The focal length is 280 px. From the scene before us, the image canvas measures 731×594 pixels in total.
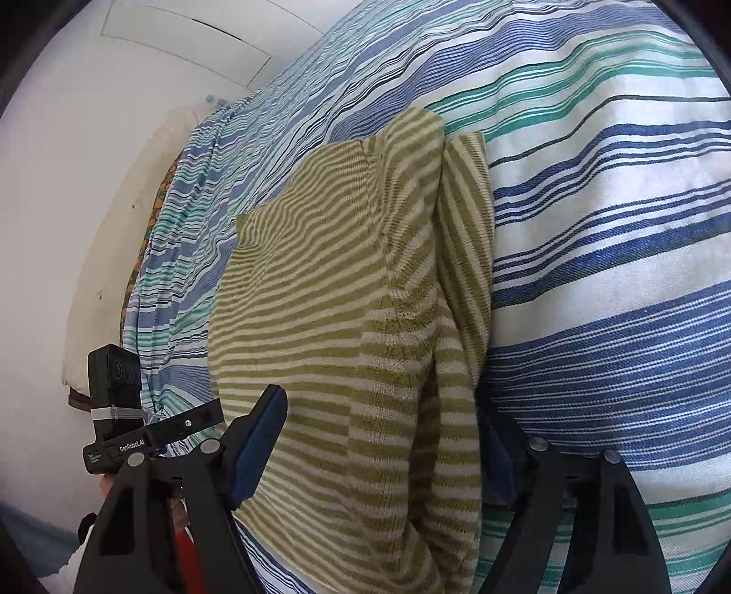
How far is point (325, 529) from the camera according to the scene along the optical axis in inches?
3.59

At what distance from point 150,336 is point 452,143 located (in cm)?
92.7

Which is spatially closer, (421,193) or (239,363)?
(421,193)

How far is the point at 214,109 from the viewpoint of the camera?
1214mm

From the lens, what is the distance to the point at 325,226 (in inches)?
5.71

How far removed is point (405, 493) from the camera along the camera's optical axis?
75 mm

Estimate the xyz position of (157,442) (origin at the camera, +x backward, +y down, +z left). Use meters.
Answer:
(-0.142, 0.088, 0.143)

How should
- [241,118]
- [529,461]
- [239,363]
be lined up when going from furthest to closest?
[241,118], [239,363], [529,461]

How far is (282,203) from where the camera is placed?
195mm

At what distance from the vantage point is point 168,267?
2.368 ft

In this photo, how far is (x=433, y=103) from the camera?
0.109m

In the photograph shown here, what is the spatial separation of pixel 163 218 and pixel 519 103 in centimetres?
108.1

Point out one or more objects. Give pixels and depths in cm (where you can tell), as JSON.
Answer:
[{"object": "striped bed cover", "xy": [616, 273]}, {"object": "cream pillow", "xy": [92, 297]}, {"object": "olive-and-cream striped garment", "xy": [319, 297], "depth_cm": 13.2}]

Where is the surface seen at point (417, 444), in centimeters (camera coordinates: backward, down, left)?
(-8.0, 4.0, -1.7)

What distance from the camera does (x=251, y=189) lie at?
0.359m

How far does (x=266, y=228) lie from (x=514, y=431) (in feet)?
0.681

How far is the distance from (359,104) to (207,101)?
1891 mm

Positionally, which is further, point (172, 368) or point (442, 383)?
point (172, 368)
